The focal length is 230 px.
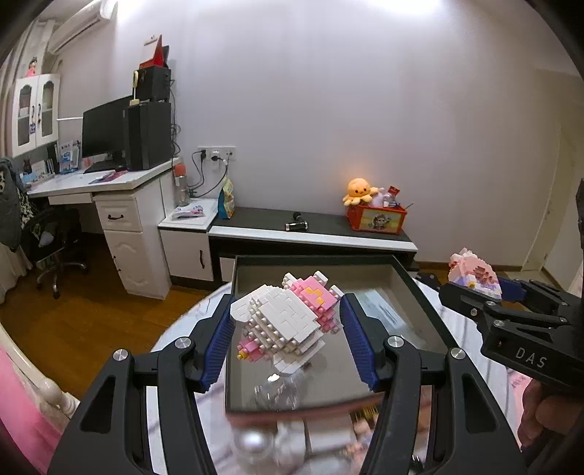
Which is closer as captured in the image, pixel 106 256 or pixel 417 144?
pixel 417 144

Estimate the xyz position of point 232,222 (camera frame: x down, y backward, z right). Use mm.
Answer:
(-104, -1240, -305)

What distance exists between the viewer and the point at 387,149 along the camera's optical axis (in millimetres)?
1240

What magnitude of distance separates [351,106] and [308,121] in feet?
0.913

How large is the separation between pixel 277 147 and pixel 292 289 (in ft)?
4.204

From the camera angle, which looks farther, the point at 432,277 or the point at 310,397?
the point at 432,277

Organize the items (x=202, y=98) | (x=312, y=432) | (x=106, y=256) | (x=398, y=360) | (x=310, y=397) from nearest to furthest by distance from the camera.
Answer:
(x=398, y=360), (x=312, y=432), (x=310, y=397), (x=202, y=98), (x=106, y=256)

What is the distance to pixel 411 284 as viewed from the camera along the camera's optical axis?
323mm

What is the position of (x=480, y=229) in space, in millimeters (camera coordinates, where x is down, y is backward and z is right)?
(-106, -1495, 1774)

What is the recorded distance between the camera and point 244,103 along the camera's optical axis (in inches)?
44.05

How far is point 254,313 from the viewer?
0.329 feet

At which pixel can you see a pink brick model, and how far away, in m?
(473,270), 0.124 m

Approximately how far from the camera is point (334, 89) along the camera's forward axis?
1070 mm

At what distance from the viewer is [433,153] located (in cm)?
122.3

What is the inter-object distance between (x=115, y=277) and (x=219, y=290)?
1458 mm

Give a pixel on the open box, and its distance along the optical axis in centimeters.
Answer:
(423, 303), 28.5 centimeters

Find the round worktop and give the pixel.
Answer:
[175,336]

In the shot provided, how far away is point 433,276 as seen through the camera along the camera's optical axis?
61.62 inches

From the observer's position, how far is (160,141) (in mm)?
1042

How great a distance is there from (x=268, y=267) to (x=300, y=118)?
1.110 metres
